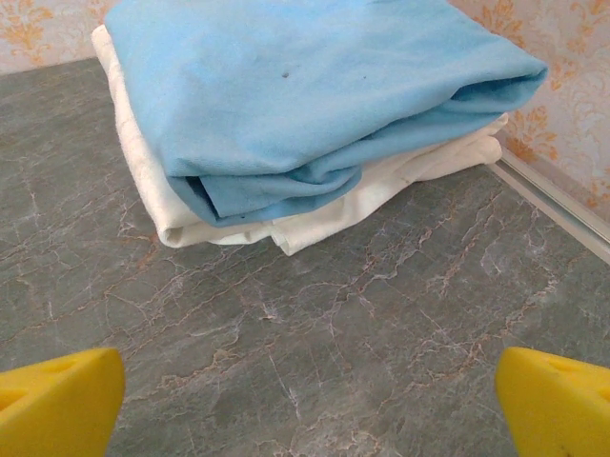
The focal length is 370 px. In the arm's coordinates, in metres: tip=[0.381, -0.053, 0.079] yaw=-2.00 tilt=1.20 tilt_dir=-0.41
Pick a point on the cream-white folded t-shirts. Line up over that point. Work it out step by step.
Cream-white folded t-shirts: at (381, 195)
Where the gripper would land: (317, 432)
Offset right in the image ≈ 0.039 m
Offset up in the image ≈ 0.122 m
Image right, in the arm's axes = (cos(yaw), sin(yaw)) = (cos(-2.00), sin(-2.00)) = (-0.416, -0.909)
Image up, in the arm's axes = (-sin(yaw), cos(yaw)) = (0.909, -0.416)
Move = offset right × image right + offset up × image up = 0.039 × (-0.416, -0.909) + 0.122 × (0.909, -0.416) = (0.095, -0.086) m
New position = tip + move = (0.381, -0.053) + (0.095, -0.086) = (0.476, -0.139) m
Distance to move = √(0.095² + (-0.086)²) = 0.128 m
Lined up to begin with (within 0.02 m)? 0.128 ≥ 0.02, so no
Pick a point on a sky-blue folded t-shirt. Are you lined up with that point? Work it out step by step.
Sky-blue folded t-shirt: at (305, 95)
Where the gripper would land: (317, 432)
Offset right in the image ≈ -0.002 m
Offset up in the image ≈ 0.122 m
Image right, in the arm's axes = (cos(yaw), sin(yaw)) = (cos(-2.00), sin(-2.00)) = (-0.416, -0.909)
Image up, in the arm's axes = (-sin(yaw), cos(yaw)) = (0.909, -0.416)
Move = offset right × image right + offset up × image up = -0.002 × (-0.416, -0.909) + 0.122 × (0.909, -0.416) = (0.112, -0.049) m
New position = tip + move = (0.381, -0.053) + (0.112, -0.049) = (0.493, -0.102) m
Distance to move = √(0.112² + (-0.049)²) = 0.122 m
Lined up (within 0.02 m)? 0.122 ≥ 0.02, so no
